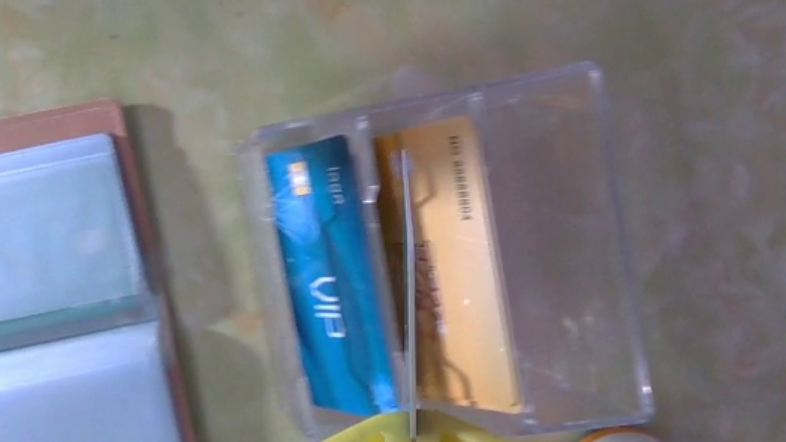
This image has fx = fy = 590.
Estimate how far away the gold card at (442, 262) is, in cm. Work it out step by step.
True size ≈ 8.7 cm
Endpoints: (420, 126), (466, 405)
Size in pixels = sqrt((466 - 420)^2 + (405 - 126)^2) = 283 px
Distance = focal length * true size / size in pixels = 590 * 8.7 / 283 = 18.1 cm
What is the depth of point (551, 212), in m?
0.225
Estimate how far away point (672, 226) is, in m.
0.226
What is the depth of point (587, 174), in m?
0.224
